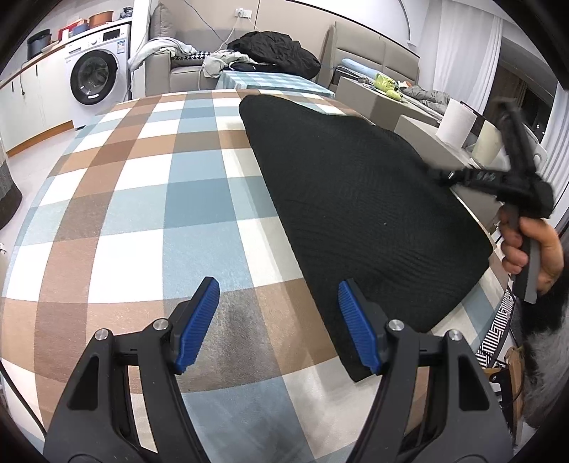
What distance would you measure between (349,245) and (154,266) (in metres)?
0.160

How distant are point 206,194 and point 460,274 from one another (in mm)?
287

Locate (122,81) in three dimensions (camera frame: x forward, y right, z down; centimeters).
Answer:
(133.1, -141.5, -135.1)

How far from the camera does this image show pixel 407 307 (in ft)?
0.464

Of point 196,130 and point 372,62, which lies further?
point 372,62

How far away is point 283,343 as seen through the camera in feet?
0.453

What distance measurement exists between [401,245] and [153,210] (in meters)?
0.242

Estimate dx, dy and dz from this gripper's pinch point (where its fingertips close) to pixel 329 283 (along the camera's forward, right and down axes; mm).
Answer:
(22, 40, 6)

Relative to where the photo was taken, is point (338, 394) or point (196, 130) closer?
point (338, 394)

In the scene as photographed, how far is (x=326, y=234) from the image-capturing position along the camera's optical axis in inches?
6.99

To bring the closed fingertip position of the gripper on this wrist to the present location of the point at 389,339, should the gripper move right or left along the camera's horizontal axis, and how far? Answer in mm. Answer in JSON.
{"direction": "right", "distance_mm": 44}

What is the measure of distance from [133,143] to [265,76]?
56.26 inches

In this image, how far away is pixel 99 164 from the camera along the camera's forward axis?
24.0 centimetres

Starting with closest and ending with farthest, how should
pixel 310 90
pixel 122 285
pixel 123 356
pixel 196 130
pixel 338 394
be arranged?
pixel 123 356, pixel 338 394, pixel 122 285, pixel 196 130, pixel 310 90

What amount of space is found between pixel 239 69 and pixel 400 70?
3213mm

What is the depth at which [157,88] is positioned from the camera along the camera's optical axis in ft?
4.607

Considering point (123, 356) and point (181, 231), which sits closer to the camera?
point (123, 356)

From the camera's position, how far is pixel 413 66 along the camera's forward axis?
2621mm

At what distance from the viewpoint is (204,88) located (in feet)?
4.997

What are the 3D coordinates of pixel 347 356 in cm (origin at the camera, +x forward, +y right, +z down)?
(12.0, 4.7, 8.4)

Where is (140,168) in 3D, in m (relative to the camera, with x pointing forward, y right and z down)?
(0.243, -0.175, -0.076)

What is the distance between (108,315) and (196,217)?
0.123m

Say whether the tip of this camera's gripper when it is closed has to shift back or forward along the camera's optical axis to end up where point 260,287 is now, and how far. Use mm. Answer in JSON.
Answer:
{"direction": "forward", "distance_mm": 35}

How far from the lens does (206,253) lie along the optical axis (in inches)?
7.01

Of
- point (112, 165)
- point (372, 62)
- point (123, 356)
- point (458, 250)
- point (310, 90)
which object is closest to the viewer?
point (123, 356)

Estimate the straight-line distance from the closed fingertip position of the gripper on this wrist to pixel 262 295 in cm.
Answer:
3.6

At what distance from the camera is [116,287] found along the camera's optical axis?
0.140 m
